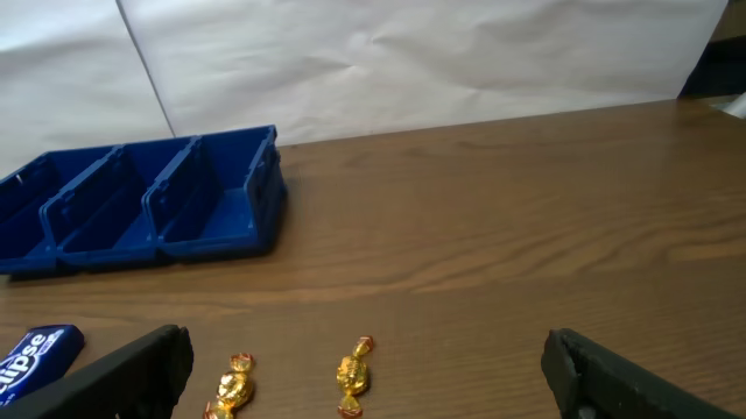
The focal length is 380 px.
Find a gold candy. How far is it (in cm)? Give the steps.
Position in the image: (237, 385)
Edges: (221, 383), (249, 398)
Size in the image = √((249 - 221)² + (398 - 383)²) = 32 px
Actual size ≈ 2.2 cm
Depth = focal length × actual size / size in the image = 380 × 2.2 / 32 = 26.1 cm
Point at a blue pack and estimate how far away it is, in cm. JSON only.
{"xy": [37, 362], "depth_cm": 27.4}
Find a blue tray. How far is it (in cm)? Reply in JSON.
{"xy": [118, 205], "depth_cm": 44.1}
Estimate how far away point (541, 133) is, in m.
0.549
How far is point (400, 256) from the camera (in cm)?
36.4
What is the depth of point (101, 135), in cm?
57.7
